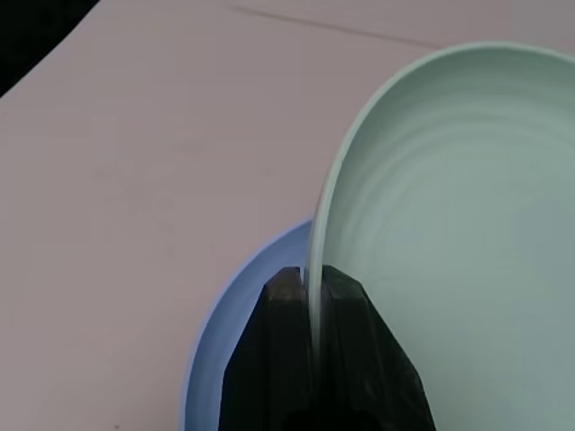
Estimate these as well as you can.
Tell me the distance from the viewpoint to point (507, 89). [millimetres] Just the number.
202

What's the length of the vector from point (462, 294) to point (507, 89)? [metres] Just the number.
0.083

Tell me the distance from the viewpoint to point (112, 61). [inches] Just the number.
13.7

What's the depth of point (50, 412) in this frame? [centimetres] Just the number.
19.6

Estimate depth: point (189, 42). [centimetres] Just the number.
36.4

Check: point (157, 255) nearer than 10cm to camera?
no

